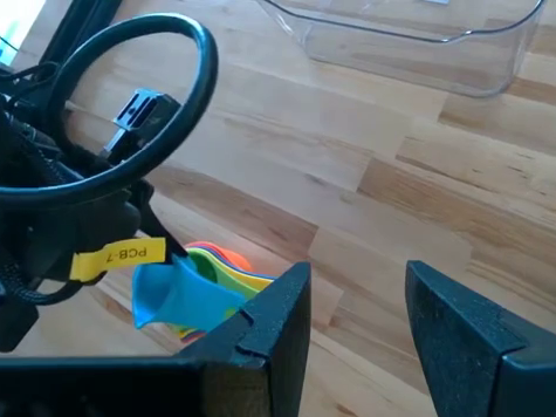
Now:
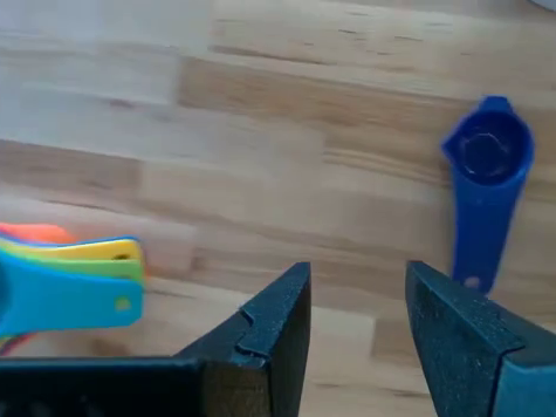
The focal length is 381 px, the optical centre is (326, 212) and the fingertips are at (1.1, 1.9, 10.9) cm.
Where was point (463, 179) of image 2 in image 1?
out of view
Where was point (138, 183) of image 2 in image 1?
[309, 242]
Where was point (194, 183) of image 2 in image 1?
[352, 255]
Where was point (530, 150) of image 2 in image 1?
out of view
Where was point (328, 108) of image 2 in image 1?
[481, 226]
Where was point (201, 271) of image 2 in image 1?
[335, 328]
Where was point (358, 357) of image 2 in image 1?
out of view
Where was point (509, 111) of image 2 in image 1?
out of view
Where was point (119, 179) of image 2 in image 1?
[297, 236]
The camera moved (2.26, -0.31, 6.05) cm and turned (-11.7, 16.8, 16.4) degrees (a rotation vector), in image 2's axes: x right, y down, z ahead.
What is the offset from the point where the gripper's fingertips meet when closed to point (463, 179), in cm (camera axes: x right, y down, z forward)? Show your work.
Same point in image 1: out of view, so can't triangulate
Depth ≈ 25.1 cm
Right of the camera = (x − centre x) × depth ÷ focal length = (463 − 326) × 25.1 ÷ 381 = 9.0 cm
Down from the camera = (y − centre y) × depth ÷ focal length = (179 − 212) × 25.1 ÷ 381 = -2.2 cm
From the fingertips = (right, down, depth) − fingertips = (9.0, -2.2, 25.1) − (1.1, 1.9, 10.9) = (7.9, -4.1, 14.2) cm
If I closed now, would that point be between the fingertips? no
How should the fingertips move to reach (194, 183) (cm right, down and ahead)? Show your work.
Same point in image 1: (352, 255)
Lens distortion: small
Corrected for the turn = (352, 255) rotated by (11.7, -16.8, -16.4) degrees = (240, 185)
Disparity in x = 240 − 194 = 46 px
Pixels from centre = 240 − 326 = -86 px
Depth = (focal length × move right − pixels from centre × move ahead) ÷ disparity = (381 × 2.26 − (-86) × 6.05) ÷ 46 = (861.06 − (-520.3)) ÷ 46 = 1381.36 ÷ 46 = 30.0 cm
Right of the camera = (x − centre x) × depth ÷ focal length = (194 − 326) × 30.0 ÷ 381 = -10.4 cm
Down from the camera = (y − centre y) × depth ÷ focal length = (183 − 212) × 30.0 ÷ 381 = -2.3 cm
From the fingertips = (right, down, depth) − fingertips = (-10.4, -2.3, 30.0) − (1.1, 1.9, 10.9) = (-11.5, -4.2, 19.1) cm
If I closed now, would that point be between the fingertips? no
